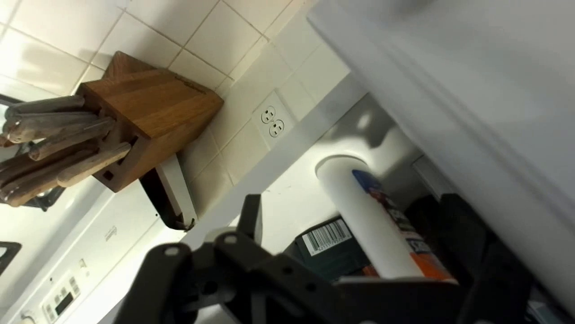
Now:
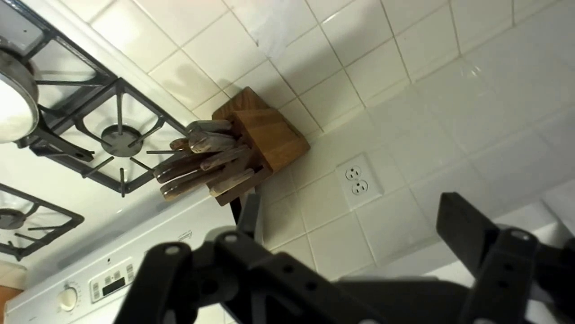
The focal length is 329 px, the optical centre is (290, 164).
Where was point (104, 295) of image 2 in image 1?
[58, 315]
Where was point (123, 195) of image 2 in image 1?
[44, 209]
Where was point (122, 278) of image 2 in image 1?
[69, 293]
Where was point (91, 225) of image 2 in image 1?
[31, 248]
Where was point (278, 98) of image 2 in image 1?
[161, 55]
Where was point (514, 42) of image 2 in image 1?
out of view
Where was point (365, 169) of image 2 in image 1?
[279, 107]
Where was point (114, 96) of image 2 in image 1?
out of view
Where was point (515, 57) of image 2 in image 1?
out of view
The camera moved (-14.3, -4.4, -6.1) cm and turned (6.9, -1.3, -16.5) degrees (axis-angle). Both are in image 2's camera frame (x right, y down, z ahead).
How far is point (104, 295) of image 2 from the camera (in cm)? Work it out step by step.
Same point in image 1: (58, 315)
Lens distortion: small
Corrected for the turn = (58, 315) rotated by (-6.9, 1.3, 16.5) degrees = (17, 286)
Shift in x = 17 - 104 = -87 px
Pixels from centre = 17 - 290 = -273 px
Depth = (focal length * move right - pixels from centre * move ahead) / shift = (329 * (-14.3) - (-273) * (-6.1)) / (-87) = (-4704.7 - 1665.3) / (-87) = -6370 / (-87) = 73.2 cm
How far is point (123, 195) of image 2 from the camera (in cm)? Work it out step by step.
Same point in image 1: (44, 209)
Lens distortion: small
Corrected for the turn = (44, 209) rotated by (-6.9, 1.3, 16.5) degrees = (45, 177)
Shift in x = 45 - 123 = -78 px
Pixels from centre = 45 - 290 = -245 px
Depth = (focal length * move right - pixels from centre * move ahead) / shift = (329 * (-14.3) - (-245) * (-6.1)) / (-78) = (-4704.7 - 1494.5) / (-78) = -6199.2 / (-78) = 79.5 cm
